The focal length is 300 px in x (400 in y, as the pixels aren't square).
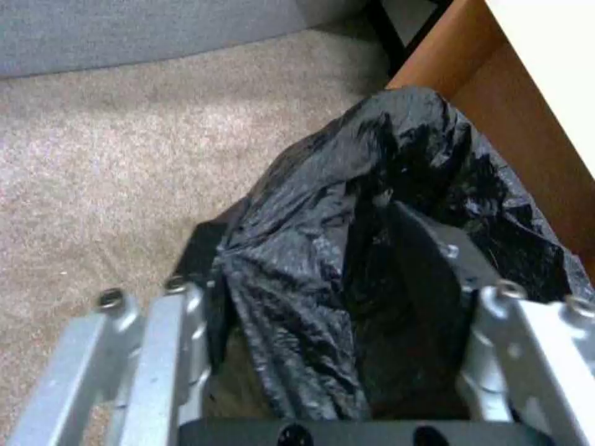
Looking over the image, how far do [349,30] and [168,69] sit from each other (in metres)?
0.546

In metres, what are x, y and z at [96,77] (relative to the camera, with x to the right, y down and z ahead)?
(-0.251, -0.137, 0.372)

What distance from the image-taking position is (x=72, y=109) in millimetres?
344

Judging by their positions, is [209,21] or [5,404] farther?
[209,21]

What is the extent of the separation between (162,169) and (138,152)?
31 millimetres

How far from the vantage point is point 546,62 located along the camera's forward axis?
0.395 m

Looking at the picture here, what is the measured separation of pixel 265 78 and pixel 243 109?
0.284 ft

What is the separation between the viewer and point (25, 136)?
12.16 inches

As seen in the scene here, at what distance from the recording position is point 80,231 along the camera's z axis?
0.307 meters

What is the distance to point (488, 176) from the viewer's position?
0.188 m

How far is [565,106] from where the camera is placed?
1.277 feet

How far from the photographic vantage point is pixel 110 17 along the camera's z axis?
0.327 m

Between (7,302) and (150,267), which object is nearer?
(7,302)

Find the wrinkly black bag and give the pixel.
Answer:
(323, 248)

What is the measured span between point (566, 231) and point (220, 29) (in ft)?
2.454

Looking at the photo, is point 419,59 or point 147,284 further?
point 419,59

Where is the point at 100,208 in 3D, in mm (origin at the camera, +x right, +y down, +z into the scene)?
(-215, -13, 325)

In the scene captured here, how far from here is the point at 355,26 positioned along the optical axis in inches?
32.98
